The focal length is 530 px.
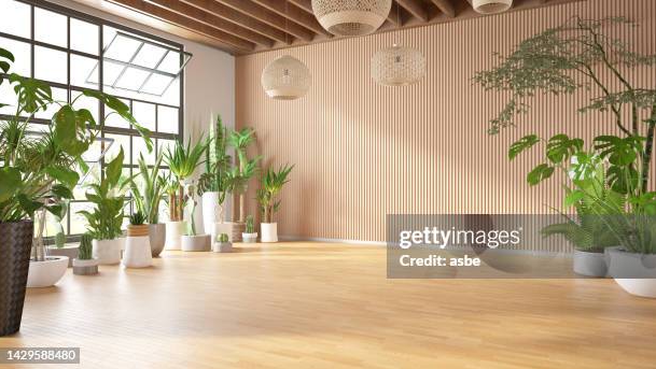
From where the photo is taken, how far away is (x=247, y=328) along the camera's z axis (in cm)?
354

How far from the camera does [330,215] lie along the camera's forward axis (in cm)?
955

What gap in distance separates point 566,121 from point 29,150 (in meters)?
6.74

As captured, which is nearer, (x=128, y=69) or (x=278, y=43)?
(x=128, y=69)

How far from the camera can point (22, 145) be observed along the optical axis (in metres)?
4.51

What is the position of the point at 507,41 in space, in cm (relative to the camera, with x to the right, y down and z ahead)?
(268, -213, 792)

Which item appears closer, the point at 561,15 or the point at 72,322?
the point at 72,322

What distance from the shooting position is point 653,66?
707cm

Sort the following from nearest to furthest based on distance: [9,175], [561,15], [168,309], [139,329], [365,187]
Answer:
[9,175] < [139,329] < [168,309] < [561,15] < [365,187]

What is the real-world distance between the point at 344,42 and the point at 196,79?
2.73m

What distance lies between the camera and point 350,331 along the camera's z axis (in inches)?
136

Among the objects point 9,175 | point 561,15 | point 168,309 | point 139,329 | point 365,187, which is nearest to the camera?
point 9,175

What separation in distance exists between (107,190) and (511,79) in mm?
4815

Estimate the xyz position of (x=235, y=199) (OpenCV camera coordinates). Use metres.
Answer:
(-1.78, 0.29, 10.19)

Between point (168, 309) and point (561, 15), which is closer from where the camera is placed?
point (168, 309)

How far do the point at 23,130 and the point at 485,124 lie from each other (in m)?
6.44

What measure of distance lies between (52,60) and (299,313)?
5.48 meters

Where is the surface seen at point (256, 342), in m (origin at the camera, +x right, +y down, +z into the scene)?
(-0.43, 0.96, 3.21)

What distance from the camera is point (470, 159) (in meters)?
8.27

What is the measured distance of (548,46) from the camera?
18.1ft

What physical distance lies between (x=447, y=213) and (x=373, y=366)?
19.5 ft

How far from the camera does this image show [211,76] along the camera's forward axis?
991cm

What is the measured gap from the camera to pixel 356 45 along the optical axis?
365 inches
